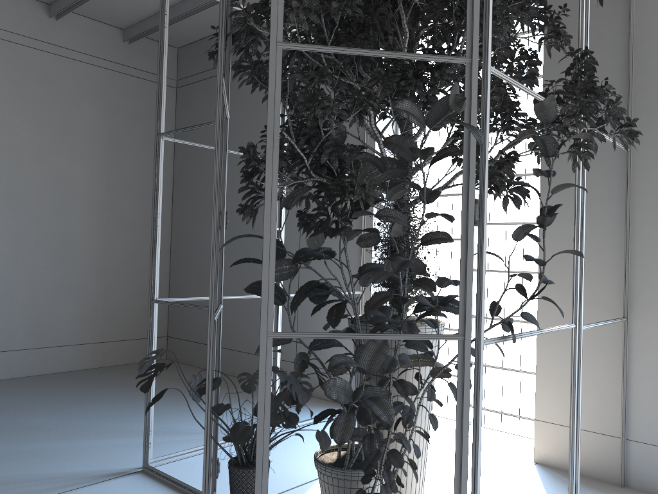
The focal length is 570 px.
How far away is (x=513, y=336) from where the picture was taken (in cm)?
240

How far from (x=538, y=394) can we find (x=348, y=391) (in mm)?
2502

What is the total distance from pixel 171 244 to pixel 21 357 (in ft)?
7.61

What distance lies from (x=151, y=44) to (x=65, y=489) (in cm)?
598

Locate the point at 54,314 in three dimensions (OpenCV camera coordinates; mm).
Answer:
(-3245, 803, 6748)

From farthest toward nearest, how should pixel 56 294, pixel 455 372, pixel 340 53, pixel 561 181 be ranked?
pixel 56 294 → pixel 455 372 → pixel 561 181 → pixel 340 53

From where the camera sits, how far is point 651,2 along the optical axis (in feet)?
12.5

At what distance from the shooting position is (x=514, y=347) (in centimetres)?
494

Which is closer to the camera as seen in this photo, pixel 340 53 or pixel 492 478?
pixel 340 53

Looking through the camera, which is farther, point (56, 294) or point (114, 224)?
point (114, 224)

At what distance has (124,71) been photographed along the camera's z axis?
7376 millimetres

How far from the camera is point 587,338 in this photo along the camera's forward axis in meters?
4.00

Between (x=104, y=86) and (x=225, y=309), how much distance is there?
3195 millimetres

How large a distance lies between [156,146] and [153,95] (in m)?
4.25

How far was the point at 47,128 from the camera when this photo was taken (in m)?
6.66

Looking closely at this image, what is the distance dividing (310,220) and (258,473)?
1.38 metres

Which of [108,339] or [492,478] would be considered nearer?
[492,478]

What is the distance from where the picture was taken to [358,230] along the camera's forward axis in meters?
3.06

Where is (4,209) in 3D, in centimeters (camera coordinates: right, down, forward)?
(-361, -42, 633)

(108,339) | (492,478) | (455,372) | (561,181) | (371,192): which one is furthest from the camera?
(108,339)

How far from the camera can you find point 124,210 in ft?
24.3

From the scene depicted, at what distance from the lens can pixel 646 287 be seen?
12.3ft

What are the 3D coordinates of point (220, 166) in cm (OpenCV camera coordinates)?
(-64, -47, 336)
